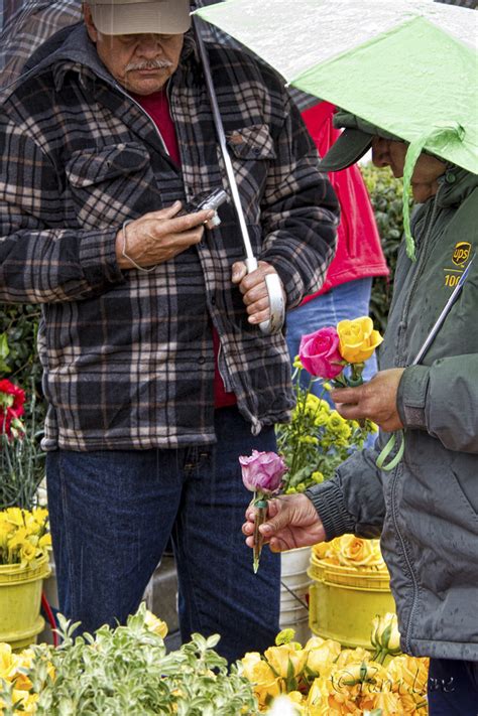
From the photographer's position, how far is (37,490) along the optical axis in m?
7.06

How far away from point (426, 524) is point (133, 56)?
1.87 m

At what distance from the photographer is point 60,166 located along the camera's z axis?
4632mm

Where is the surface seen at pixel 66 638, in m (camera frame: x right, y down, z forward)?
(-0.26, 0.42, 2.82)

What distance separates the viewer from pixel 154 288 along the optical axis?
4.59 metres

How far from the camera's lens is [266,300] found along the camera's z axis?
4.52 metres

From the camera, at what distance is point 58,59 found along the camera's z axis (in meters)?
4.62

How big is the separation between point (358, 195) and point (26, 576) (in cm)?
220

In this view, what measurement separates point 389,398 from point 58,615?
646mm

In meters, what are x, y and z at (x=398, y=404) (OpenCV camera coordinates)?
(0.26, 0.08, 3.09)

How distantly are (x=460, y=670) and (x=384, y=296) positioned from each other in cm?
782

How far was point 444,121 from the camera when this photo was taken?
2.72m

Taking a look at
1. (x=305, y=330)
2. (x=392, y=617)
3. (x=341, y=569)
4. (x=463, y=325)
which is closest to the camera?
(x=463, y=325)

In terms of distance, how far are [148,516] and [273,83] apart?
1228mm

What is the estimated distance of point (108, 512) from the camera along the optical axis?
182 inches

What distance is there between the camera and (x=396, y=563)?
10.9 ft

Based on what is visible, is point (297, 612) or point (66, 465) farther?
point (297, 612)

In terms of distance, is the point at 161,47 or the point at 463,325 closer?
the point at 463,325

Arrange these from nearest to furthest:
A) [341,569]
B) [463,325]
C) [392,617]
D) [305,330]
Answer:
[463,325], [392,617], [341,569], [305,330]

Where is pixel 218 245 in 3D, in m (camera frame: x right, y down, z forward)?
(-0.05, -0.28, 4.70)

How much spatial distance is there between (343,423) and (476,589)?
3429mm

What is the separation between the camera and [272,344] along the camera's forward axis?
15.8 ft
